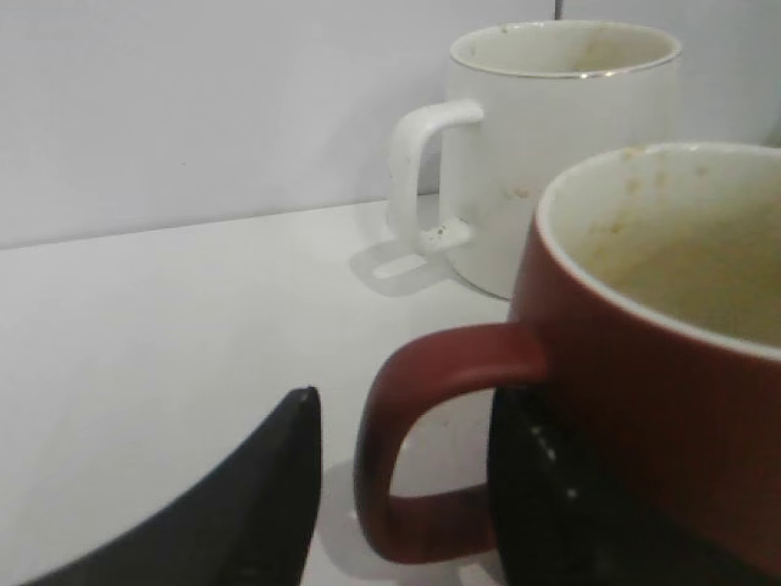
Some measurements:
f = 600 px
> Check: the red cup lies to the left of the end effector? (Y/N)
N
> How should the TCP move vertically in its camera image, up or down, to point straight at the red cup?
up
